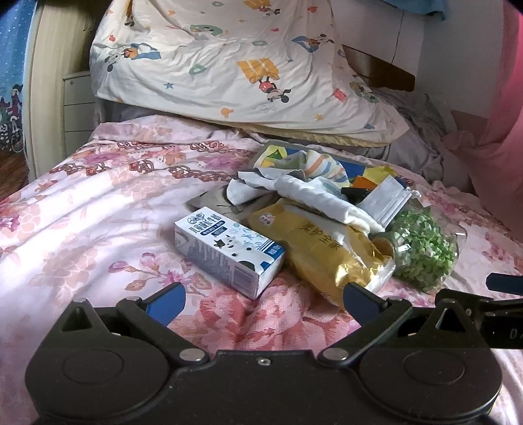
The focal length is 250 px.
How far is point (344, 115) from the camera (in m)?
0.63
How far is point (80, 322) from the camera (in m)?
0.07
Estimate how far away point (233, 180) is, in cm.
34.0
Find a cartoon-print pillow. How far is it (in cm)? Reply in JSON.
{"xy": [229, 65], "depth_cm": 58.9}
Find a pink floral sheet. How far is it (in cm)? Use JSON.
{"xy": [98, 209], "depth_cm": 26.7}
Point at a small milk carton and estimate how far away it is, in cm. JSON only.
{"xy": [229, 252], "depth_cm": 23.0}
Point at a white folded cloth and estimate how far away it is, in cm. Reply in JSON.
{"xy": [314, 199], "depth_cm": 25.9}
